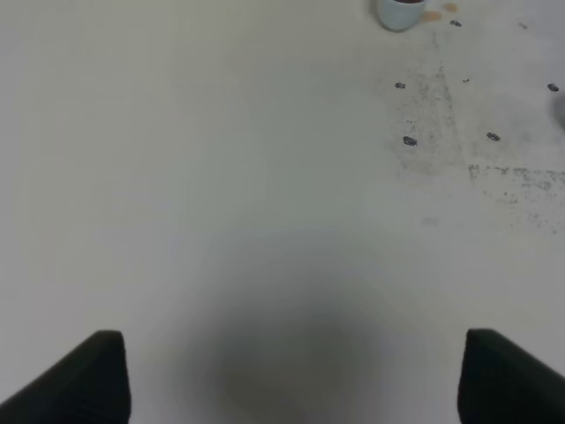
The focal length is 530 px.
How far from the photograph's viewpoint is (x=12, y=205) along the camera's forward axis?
368 millimetres

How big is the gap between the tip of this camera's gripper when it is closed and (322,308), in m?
0.22

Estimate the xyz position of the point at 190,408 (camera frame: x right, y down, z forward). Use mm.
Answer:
(-55, 109, 305)

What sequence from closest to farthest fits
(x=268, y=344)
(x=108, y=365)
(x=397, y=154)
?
(x=108, y=365) < (x=268, y=344) < (x=397, y=154)

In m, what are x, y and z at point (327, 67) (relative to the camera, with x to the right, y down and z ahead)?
(0.035, -0.129, 0.470)

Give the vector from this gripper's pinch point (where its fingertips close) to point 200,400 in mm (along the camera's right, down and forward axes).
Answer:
(-53, 75, 184)

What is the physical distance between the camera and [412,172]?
1.336ft

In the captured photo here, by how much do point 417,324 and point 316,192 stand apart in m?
0.12

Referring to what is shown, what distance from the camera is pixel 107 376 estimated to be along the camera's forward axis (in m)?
0.11

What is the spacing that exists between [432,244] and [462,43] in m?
0.23

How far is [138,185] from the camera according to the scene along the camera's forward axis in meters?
0.39

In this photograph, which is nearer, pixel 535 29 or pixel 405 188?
pixel 405 188

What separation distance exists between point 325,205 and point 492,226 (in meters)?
0.12

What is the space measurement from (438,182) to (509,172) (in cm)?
5.8

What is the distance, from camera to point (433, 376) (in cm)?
32.3

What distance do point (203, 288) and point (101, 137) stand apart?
0.15 metres

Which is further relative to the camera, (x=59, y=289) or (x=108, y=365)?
(x=59, y=289)

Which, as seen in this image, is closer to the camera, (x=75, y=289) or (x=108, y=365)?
(x=108, y=365)

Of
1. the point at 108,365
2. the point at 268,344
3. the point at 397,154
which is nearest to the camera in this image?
the point at 108,365

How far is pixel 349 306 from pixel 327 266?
0.102 feet

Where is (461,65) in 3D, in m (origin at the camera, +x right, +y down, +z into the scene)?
(0.155, -0.133, 0.481)

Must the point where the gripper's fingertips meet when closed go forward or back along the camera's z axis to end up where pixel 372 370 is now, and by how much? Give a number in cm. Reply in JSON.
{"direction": "forward", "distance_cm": 19.8}

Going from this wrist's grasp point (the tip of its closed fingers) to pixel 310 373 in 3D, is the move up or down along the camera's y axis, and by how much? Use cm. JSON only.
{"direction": "down", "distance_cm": 6.4}

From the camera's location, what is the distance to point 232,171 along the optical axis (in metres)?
0.40

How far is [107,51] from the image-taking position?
46.1 cm

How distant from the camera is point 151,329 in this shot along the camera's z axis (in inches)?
12.91

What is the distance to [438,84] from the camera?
0.47 m
